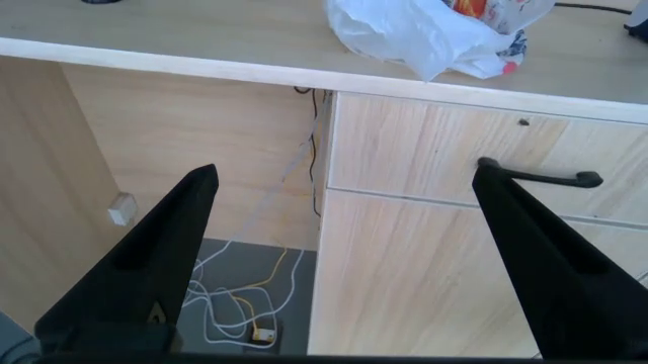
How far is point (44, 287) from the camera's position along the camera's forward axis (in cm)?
94.3

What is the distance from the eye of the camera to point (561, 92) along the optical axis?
31.6 centimetres

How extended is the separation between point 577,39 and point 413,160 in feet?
0.96

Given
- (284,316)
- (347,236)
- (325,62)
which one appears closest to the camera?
(325,62)

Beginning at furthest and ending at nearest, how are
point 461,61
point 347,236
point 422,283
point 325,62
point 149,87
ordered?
point 149,87 → point 422,283 → point 347,236 → point 325,62 → point 461,61

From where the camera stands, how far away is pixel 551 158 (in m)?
0.36

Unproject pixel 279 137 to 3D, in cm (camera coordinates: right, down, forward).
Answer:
(-13.1, -15.0, 94.8)

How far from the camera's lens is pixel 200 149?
1.01 meters

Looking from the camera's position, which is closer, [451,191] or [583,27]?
[451,191]

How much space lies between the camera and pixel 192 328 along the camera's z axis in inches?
43.16

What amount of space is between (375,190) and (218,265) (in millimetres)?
987

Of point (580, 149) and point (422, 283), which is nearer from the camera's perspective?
point (580, 149)

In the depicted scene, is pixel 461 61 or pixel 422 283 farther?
pixel 422 283

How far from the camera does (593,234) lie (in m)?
0.43

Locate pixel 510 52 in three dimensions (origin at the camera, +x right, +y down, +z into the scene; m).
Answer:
(0.187, -0.140, 0.335)

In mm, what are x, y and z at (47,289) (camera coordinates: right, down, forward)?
(-807, 288, 951)

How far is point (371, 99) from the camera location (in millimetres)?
334

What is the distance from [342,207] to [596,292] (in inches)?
14.50

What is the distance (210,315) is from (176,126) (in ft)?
2.08

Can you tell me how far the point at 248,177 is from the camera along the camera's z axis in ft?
3.50

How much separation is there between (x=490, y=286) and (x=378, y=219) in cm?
23.4

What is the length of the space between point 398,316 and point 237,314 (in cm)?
69.0

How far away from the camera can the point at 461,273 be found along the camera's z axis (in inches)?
20.17
